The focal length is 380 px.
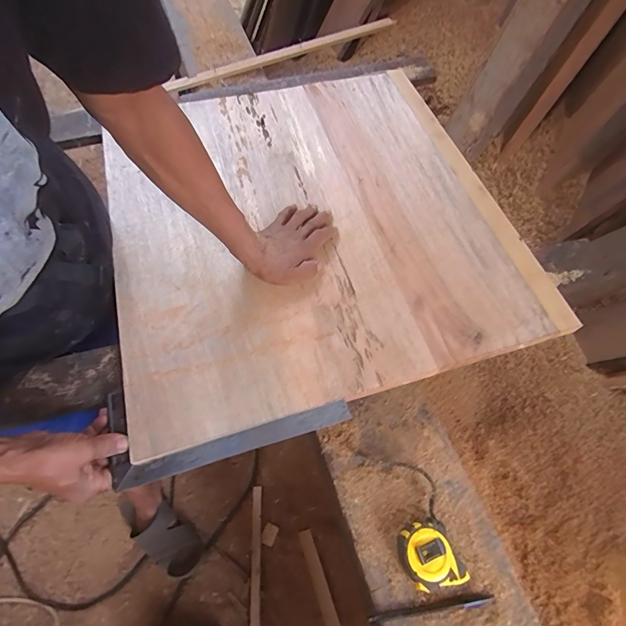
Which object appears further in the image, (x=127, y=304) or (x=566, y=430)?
(x=566, y=430)

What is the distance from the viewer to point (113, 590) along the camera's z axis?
93.6 cm

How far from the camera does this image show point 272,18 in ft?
4.969

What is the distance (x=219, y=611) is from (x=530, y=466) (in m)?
0.826

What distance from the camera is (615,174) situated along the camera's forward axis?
0.836m

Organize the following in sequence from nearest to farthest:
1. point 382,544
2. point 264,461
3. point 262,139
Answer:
point 382,544 < point 262,139 < point 264,461

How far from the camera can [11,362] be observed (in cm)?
50.9

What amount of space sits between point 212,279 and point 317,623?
0.868 metres

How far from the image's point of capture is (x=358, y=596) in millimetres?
912

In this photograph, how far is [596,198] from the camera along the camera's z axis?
866 mm

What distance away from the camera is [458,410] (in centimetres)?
94.1

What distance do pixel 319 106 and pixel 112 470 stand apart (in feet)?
2.433

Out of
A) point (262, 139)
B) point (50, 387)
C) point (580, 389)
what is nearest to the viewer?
point (50, 387)

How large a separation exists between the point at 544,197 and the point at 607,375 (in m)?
0.437

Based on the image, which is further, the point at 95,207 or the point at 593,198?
the point at 593,198

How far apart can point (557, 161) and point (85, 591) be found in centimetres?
153.9

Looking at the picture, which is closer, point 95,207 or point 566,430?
point 95,207

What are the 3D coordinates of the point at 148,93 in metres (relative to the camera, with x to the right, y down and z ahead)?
(-0.163, -0.216, 0.377)

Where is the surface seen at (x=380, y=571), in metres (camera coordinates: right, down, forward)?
(0.082, 0.315, 0.464)

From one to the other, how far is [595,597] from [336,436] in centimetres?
72.6

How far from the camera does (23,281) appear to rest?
36.8 centimetres

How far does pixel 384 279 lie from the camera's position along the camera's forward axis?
600mm

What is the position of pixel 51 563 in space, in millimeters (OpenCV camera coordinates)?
(-661, 633, 965)
